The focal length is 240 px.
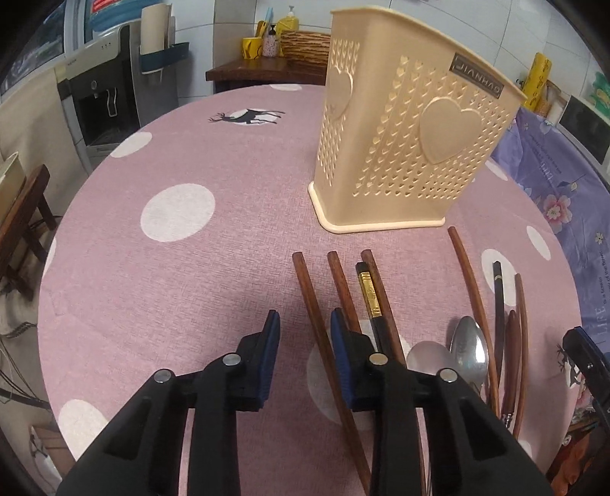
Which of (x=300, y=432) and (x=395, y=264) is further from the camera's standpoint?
(x=395, y=264)

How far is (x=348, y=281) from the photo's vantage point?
15.7 cm

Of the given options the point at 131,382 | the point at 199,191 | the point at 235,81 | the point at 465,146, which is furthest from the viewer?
the point at 235,81

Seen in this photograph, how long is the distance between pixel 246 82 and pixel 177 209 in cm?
67.7

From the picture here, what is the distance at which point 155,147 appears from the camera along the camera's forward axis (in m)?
0.231

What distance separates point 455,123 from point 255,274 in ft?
0.535

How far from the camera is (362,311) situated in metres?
0.145

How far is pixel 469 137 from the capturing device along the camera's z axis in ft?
0.376

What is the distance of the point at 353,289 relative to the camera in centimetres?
15.3

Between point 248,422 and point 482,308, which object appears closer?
point 248,422

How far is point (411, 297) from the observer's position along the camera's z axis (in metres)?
0.155

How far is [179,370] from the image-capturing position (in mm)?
108

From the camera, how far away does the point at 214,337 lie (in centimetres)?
12.3

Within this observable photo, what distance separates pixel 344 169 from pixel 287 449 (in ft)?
0.538

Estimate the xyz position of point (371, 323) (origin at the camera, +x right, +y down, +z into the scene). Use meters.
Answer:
(0.041, 0.042, 0.140)

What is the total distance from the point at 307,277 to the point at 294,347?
0.152 ft

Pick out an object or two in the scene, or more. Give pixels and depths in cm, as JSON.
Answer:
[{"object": "brown chopstick", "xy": [311, 301], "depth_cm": 14.3}]

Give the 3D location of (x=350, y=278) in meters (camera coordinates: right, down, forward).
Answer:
(0.030, 0.015, 0.158)
